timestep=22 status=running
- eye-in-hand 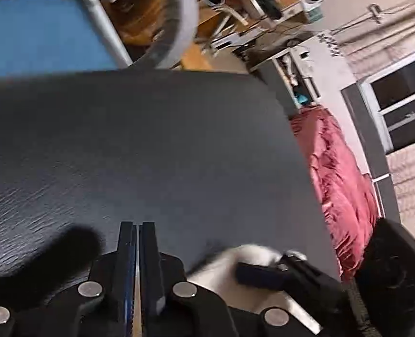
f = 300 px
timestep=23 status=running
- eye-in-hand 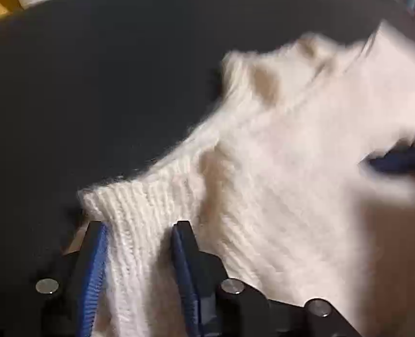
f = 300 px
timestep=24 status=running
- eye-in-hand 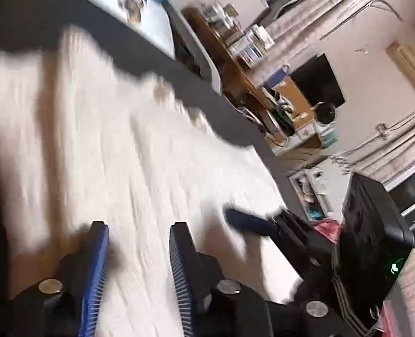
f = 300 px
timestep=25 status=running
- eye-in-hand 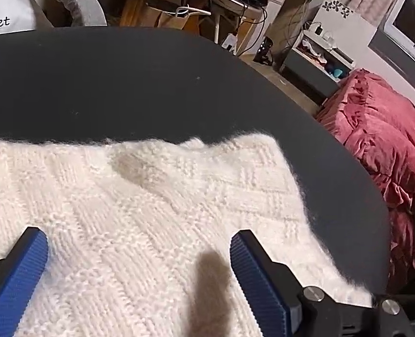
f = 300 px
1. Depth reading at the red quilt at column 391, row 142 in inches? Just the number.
30.0
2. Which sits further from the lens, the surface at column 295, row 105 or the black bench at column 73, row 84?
surface at column 295, row 105
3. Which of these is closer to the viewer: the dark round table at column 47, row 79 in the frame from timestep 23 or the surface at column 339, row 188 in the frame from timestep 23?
surface at column 339, row 188 in the frame from timestep 23
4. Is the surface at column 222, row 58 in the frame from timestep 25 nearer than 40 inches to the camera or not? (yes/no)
yes
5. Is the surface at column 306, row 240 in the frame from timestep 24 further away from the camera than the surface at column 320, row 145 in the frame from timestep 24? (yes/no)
no
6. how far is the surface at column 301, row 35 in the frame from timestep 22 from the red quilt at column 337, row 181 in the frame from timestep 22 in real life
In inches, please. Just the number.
75.9
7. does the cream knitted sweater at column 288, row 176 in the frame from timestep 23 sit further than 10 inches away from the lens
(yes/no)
no
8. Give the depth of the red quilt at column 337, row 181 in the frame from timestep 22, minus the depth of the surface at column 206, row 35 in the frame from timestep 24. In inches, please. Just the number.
-11.9
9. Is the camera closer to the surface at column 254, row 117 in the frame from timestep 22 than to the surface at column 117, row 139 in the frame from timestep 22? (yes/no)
no
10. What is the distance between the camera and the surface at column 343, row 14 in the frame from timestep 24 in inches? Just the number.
64.9
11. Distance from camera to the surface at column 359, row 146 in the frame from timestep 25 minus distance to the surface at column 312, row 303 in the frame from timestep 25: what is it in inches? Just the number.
27.5
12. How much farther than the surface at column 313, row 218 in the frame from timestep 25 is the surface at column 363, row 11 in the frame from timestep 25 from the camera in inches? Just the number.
72.1
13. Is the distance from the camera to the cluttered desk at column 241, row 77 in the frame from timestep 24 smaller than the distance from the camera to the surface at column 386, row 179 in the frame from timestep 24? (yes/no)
yes
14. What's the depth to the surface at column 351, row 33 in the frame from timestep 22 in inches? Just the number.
92.9
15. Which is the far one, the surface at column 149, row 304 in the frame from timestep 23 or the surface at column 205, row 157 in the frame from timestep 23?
surface at column 205, row 157 in the frame from timestep 23
